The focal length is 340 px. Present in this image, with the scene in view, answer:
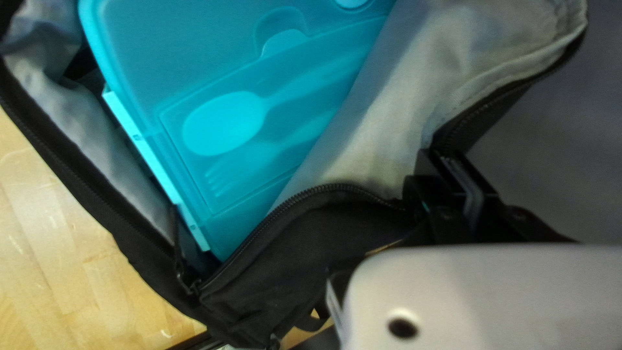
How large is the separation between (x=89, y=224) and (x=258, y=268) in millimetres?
195

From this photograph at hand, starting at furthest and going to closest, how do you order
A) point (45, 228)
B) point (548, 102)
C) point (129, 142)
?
point (548, 102), point (45, 228), point (129, 142)

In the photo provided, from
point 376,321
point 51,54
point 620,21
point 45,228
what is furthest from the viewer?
point 620,21

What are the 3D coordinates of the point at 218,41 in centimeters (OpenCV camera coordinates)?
(-4.6, -6.8, 18.1)

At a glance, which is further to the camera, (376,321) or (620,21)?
(620,21)

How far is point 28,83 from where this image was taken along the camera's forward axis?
156 mm

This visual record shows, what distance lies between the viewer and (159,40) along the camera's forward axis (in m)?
0.168

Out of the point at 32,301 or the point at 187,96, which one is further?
the point at 32,301

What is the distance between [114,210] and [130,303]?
0.223m

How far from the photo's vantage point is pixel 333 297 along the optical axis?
10.2cm

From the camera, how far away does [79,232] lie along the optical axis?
0.293m

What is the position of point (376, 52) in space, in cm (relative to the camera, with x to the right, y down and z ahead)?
(4.4, -7.2, 20.8)

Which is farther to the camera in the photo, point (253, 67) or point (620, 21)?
point (620, 21)

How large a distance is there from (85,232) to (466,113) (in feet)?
1.019

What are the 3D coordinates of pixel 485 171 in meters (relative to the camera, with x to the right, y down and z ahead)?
(0.315, 0.003, 0.590)

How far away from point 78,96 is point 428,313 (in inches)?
7.21

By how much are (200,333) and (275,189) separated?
0.298 meters

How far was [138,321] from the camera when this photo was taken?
14.88 inches

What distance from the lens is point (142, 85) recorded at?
0.173m

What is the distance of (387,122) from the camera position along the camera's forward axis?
18.0cm

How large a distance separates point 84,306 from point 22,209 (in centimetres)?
12.4

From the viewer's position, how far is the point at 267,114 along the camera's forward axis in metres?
0.216

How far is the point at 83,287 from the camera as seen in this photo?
12.59 inches
